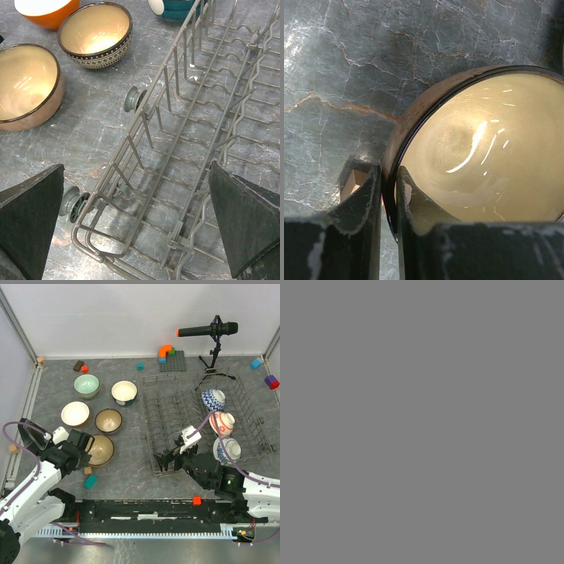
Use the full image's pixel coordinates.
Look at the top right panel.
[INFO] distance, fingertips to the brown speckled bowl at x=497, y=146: 8.8 centimeters
